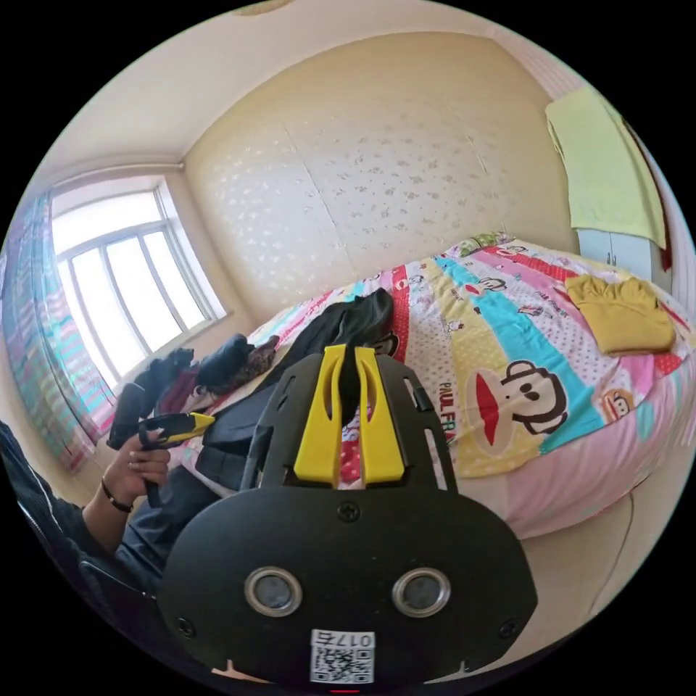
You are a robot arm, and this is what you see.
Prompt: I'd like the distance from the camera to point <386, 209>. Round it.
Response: Approximately 1.5 metres.

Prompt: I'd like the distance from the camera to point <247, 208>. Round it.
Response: Approximately 1.7 metres.

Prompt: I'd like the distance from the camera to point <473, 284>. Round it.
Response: Approximately 0.7 metres.

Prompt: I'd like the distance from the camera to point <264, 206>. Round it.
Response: Approximately 1.6 metres.

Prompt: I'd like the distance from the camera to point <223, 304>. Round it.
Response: Approximately 2.0 metres.

